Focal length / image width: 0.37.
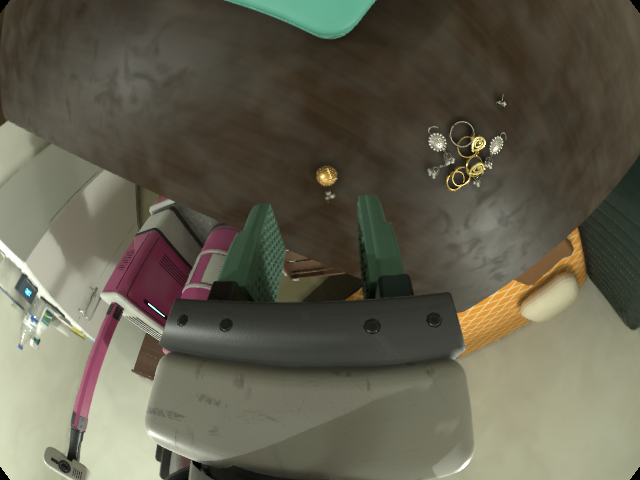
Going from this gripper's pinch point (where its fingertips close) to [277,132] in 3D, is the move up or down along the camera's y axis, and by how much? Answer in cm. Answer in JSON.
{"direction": "up", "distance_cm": 7.4}

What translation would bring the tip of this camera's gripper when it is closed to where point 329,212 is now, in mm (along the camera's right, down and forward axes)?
(10, -18, 89)

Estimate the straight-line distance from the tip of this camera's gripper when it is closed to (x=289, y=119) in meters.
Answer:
0.088

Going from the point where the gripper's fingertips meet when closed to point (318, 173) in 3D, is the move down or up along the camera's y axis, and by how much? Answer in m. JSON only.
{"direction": "up", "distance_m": 0.046}

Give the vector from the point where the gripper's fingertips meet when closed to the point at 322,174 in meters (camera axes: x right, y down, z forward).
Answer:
(0.003, -0.044, 0.051)

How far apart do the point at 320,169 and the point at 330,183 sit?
0.046ft

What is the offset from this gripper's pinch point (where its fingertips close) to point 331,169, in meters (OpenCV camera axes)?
(0.010, -0.048, 0.052)

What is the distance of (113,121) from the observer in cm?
14.4

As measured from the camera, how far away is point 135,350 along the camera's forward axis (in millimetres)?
1611

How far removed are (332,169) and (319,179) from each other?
0.013 meters

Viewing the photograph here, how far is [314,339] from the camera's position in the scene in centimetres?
6.0

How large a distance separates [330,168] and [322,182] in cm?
1.3

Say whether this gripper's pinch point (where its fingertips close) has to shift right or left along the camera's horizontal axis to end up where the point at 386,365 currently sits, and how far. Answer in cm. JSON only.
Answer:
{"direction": "right", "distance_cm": 1.8}

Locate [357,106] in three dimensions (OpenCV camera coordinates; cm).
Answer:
(2.7, -9.5, 14.9)

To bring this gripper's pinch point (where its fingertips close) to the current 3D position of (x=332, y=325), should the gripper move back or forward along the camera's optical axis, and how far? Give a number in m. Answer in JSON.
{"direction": "back", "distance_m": 0.069}

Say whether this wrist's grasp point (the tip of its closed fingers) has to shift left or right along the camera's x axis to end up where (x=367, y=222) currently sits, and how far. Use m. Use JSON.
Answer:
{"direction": "right", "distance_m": 0.021}

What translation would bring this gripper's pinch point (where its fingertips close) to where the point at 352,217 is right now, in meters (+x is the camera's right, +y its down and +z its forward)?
(0.032, -0.014, 0.092)

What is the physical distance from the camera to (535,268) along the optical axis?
0.742 m

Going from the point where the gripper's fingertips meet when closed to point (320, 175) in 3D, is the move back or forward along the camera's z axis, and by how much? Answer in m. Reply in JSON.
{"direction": "forward", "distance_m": 0.052}

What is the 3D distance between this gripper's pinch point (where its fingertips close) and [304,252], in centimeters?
13.3
